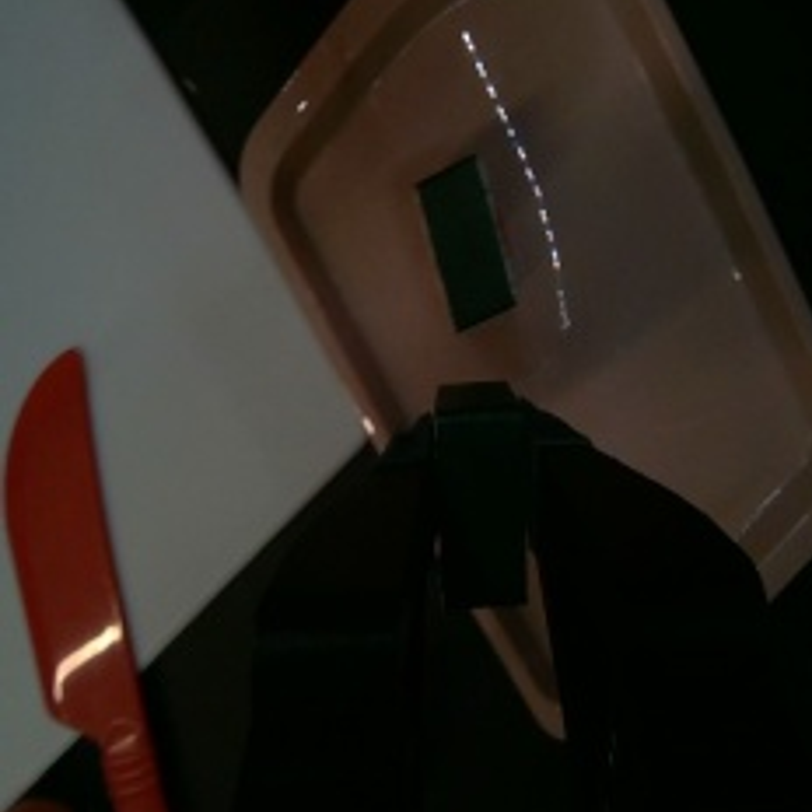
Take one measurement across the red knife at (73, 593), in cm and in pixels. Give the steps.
True span ≈ 3.6 cm
Edges: (27, 602), (116, 586)
Span in the image = √((116 - 27)² + (602 - 586)²) = 90 px
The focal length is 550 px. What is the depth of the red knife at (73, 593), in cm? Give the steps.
Depth = focal length · true span / span in the image = 550 · 3.6 / 90 = 22.0 cm
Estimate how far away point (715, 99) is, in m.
0.195
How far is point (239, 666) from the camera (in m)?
0.215
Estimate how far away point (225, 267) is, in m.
0.199
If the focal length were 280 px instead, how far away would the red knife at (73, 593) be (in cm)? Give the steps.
Depth = focal length · true span / span in the image = 280 · 3.6 / 90 = 11.2 cm
